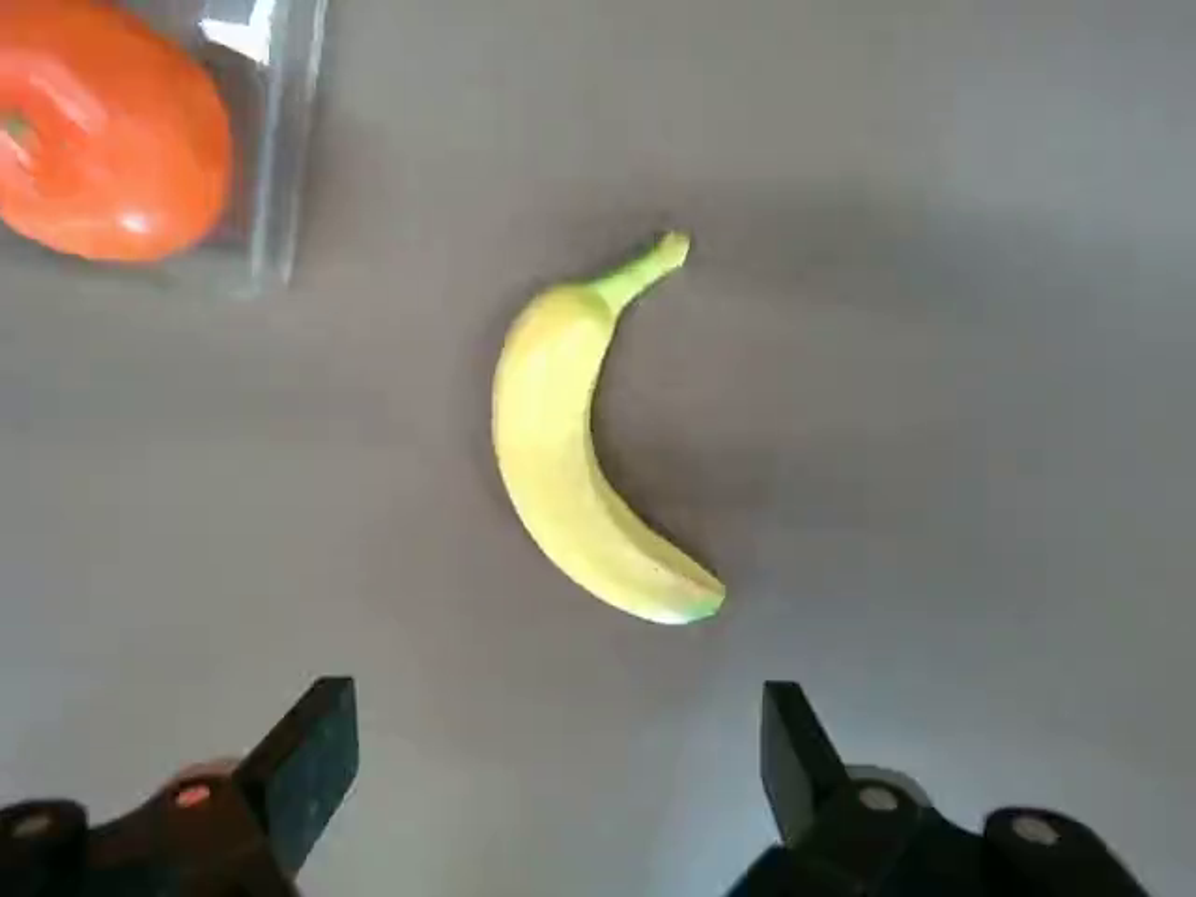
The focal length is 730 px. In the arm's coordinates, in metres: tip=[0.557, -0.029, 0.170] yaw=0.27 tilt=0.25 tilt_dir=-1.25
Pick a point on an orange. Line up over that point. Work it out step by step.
Orange: pixel (103, 122)
Going straight down, the gripper lands at: (582, 445)
Gap right in the picture ≈ -0.132 m
Gap up in the picture ≈ 0.120 m
Picture right, in the arm's axes = (cos(yaw), sin(yaw)) = (cos(0.27), sin(0.27)) = (0.964, 0.267)
Picture up, in the arm's axes = (-sin(yaw), cos(yaw)) = (-0.267, 0.964)
Move = gap right × picture right + gap up × picture up = -0.132 × (0.964, 0.267) + 0.120 × (-0.267, 0.964) = (-0.159, 0.080) m
New position = tip + move = (0.557, -0.029) + (-0.159, 0.080) = (0.398, 0.051) m
Distance to move = √((-0.159)² + 0.080²) = 0.178 m
Already lined up (within 0.02 m)? 0.178 ≥ 0.02, so no
